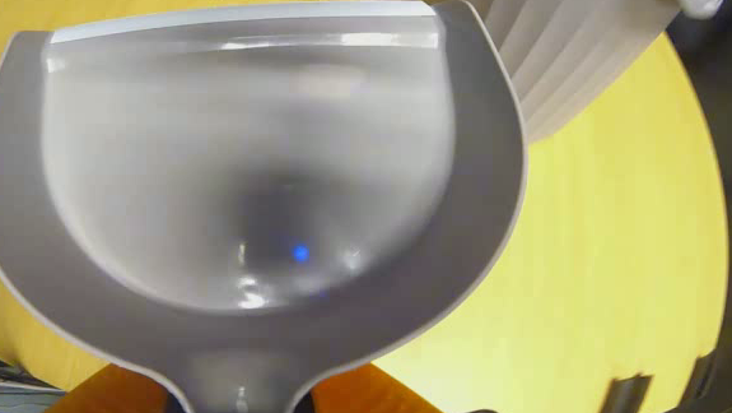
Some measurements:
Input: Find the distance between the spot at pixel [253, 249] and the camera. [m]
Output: The range from the camera to the spot at pixel [253, 249] is 0.156 m.
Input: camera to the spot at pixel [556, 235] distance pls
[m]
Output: The spot at pixel [556, 235] has a depth from the camera of 0.352 m.
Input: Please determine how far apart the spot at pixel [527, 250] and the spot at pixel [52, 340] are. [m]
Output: In the real scene, the spot at pixel [527, 250] and the spot at pixel [52, 340] are separated by 0.406 m, point to point.
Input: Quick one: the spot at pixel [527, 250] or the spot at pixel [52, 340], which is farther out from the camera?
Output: Seen from the camera, of the spot at pixel [52, 340] and the spot at pixel [527, 250] the further one is the spot at pixel [527, 250].
